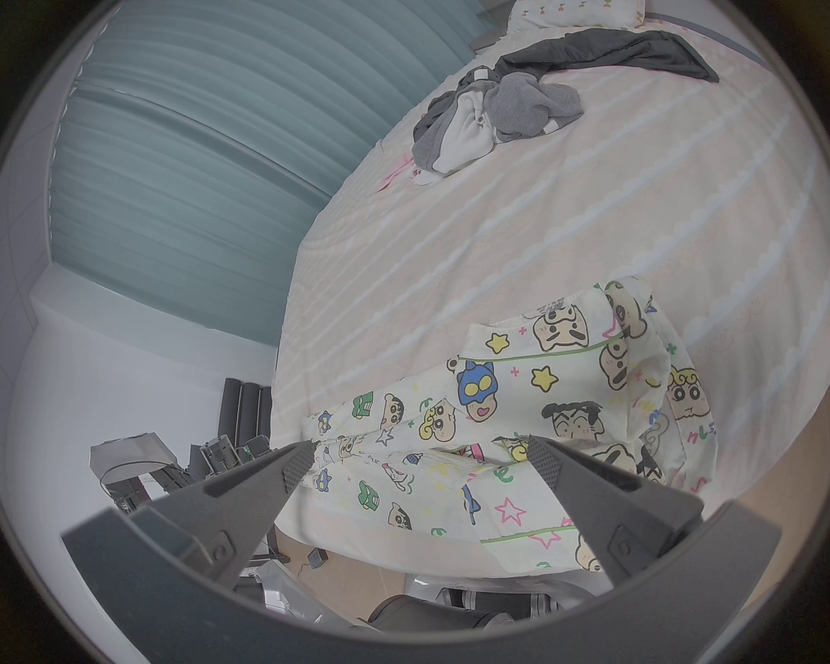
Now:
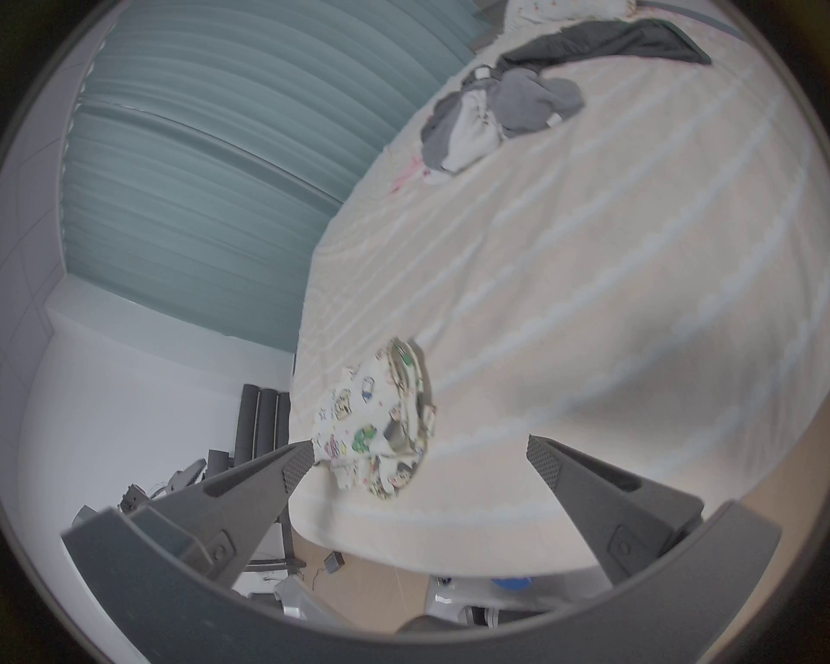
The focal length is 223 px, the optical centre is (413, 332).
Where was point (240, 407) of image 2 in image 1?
[222, 401]
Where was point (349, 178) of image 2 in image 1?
[341, 173]
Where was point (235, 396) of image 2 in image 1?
[217, 390]
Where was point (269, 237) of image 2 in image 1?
[256, 228]
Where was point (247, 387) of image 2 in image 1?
[229, 381]
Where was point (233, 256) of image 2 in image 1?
[218, 247]
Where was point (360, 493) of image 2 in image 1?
[342, 495]
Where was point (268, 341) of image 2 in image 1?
[252, 334]
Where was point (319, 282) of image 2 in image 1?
[305, 278]
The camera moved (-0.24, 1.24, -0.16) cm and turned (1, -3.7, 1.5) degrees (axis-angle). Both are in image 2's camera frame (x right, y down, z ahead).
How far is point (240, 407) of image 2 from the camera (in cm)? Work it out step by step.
Match in image 1: (222, 401)
Lens distortion: too large to triangulate
Depth ≈ 159.2 cm
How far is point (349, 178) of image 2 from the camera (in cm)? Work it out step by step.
Match in image 1: (341, 173)
Lens distortion: too large to triangulate
Depth ≈ 121.1 cm
